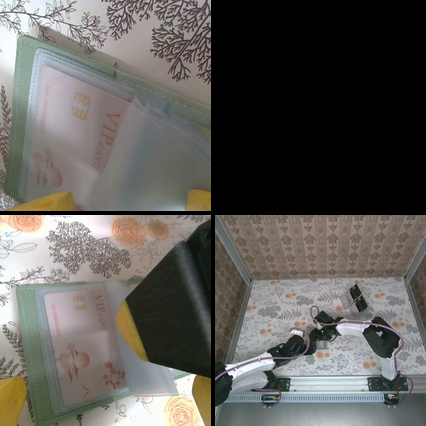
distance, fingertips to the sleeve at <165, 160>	0.8 inches.
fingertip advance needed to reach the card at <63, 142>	1.2 inches.
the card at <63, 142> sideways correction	1.3 inches left.
